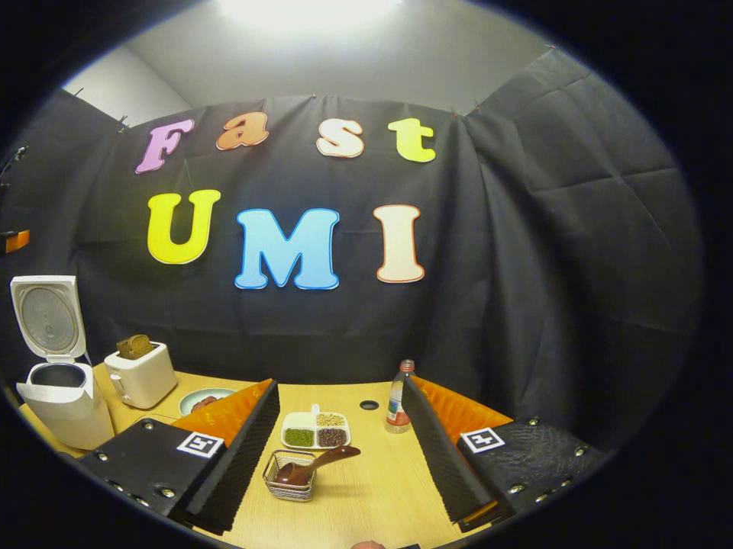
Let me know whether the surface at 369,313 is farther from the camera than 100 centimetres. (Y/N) N
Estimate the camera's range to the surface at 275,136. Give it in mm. It's 753 millimetres away.
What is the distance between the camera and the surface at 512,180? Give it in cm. Close to 68.7 centimetres.
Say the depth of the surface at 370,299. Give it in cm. 77.7 centimetres from the camera.
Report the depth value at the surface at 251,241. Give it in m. That's 0.726 metres.
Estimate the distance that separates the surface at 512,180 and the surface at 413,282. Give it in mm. Roughly 557 millimetres.
